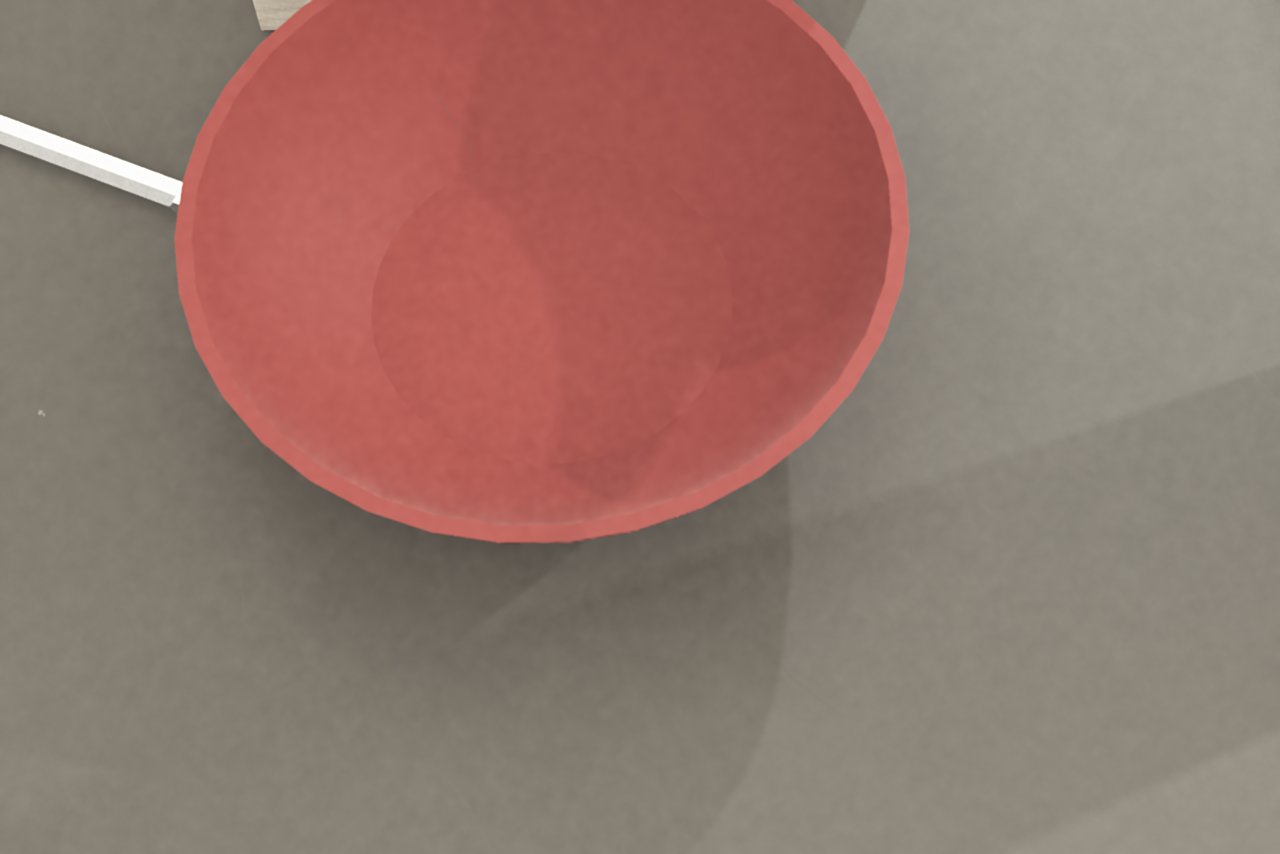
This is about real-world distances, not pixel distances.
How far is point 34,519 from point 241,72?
90 millimetres

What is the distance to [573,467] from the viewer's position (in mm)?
375

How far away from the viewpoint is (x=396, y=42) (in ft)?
1.30

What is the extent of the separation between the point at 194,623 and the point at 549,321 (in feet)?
0.28

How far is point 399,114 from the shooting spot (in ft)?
1.32

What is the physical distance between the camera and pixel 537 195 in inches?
15.89

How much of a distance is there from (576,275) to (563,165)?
0.084ft

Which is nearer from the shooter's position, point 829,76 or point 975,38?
point 829,76

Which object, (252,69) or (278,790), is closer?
(278,790)

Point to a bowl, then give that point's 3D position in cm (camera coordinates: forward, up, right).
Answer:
(541, 253), at (39.7, 3.3, -1.9)

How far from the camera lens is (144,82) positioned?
0.42 meters

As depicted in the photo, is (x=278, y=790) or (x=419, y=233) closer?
(x=278, y=790)

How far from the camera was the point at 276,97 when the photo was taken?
1.262ft

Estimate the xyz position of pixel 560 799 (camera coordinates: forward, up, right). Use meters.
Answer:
(0.351, -0.063, -0.014)

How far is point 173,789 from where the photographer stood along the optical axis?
35.4 centimetres

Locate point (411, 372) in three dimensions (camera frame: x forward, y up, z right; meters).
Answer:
(0.386, 0.010, -0.043)

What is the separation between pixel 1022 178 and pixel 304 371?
14.6 cm

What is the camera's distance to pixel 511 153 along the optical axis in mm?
408
